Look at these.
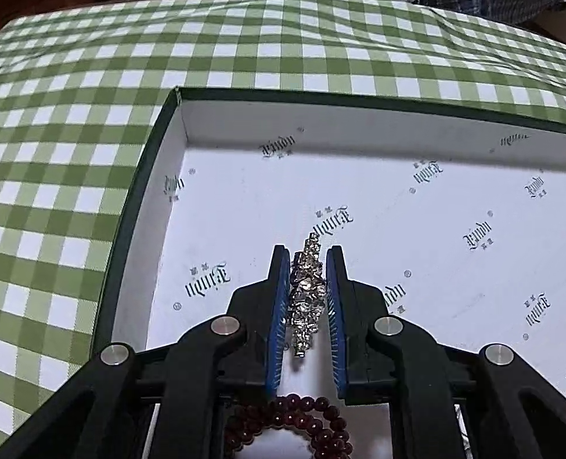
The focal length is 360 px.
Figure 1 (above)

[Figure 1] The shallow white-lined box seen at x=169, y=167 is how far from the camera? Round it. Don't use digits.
fifteen centimetres
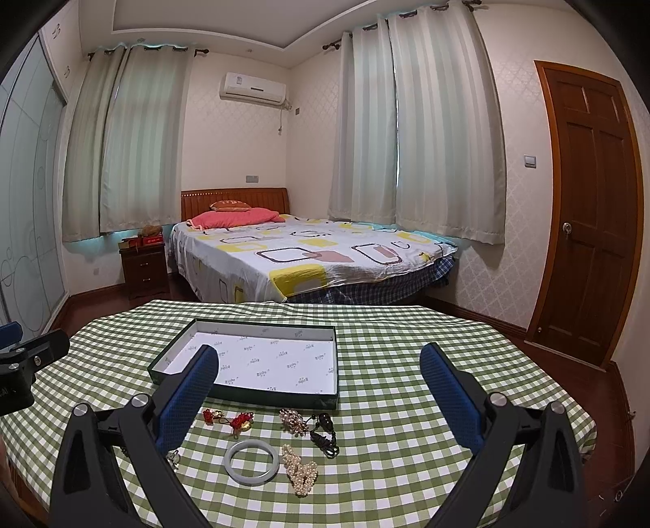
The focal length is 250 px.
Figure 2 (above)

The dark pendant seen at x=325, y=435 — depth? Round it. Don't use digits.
twenty-nine centimetres
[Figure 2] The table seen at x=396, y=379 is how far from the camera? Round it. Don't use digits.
forty-one centimetres
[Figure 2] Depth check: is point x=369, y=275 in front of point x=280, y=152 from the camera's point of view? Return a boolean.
true
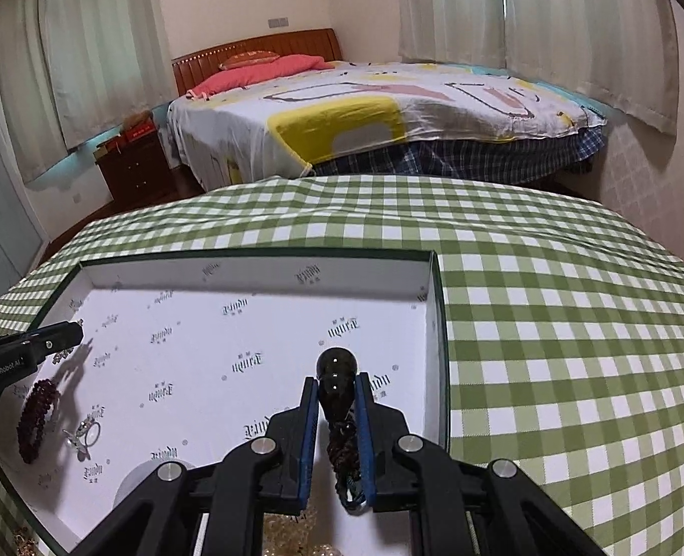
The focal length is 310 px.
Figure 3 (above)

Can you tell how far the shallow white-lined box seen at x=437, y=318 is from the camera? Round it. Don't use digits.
fourteen centimetres
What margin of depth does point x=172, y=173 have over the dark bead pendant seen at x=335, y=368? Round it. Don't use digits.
one hundred seventy-eight centimetres
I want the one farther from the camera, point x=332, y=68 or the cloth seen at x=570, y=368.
point x=332, y=68
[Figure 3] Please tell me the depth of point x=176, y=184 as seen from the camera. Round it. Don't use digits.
one hundred eighty-five centimetres
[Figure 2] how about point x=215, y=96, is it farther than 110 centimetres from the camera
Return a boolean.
true
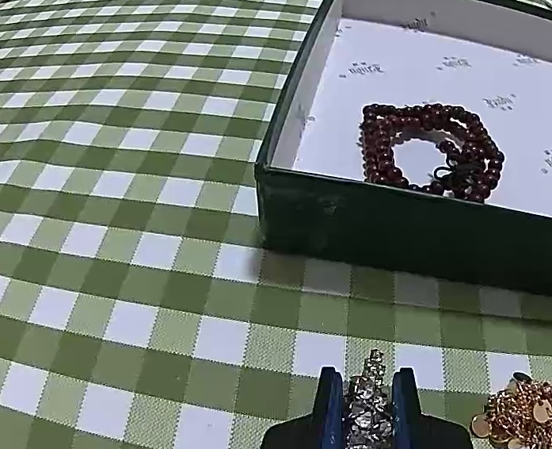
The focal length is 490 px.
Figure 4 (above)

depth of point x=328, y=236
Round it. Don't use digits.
fifteen centimetres
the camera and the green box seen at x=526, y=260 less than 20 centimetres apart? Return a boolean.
true
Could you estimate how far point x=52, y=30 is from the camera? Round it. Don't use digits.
twenty-nine centimetres
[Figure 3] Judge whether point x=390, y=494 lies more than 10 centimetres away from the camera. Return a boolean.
false
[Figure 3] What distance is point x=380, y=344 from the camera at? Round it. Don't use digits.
seventeen centimetres
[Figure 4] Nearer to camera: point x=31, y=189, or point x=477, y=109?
point x=31, y=189
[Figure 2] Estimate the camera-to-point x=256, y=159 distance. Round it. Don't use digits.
two hundred seventy-five centimetres
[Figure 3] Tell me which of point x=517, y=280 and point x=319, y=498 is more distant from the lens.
point x=517, y=280
